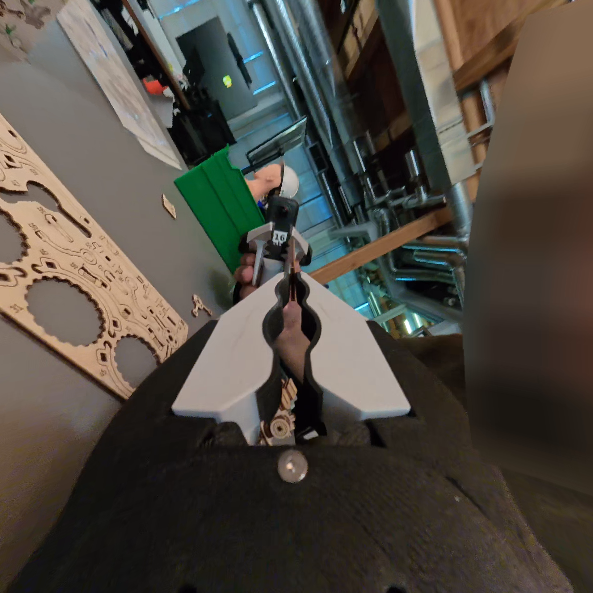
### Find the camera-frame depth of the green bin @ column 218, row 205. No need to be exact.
0.42 metres.

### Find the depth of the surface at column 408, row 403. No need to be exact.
0.07 metres.

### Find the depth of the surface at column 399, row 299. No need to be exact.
4.32 metres.

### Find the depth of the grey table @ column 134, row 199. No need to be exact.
0.23 metres.

